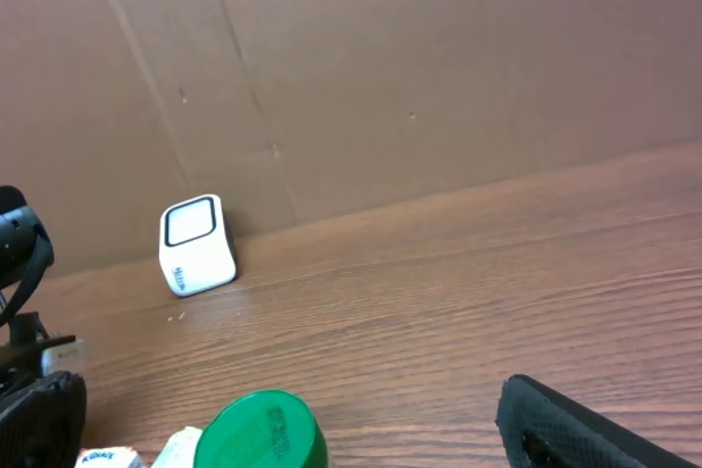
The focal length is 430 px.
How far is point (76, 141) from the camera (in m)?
0.66
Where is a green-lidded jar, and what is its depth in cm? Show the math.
Pixel: (262, 442)
Edges: (203, 433), (321, 433)
Apparent size = 321 - 203 = 118 px
Physical size: about 6.5 cm
Depth = focal length * physical size / apparent size = 430 * 6.5 / 118 = 23.7 cm
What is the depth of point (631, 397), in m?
0.26
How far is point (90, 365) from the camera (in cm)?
48.9
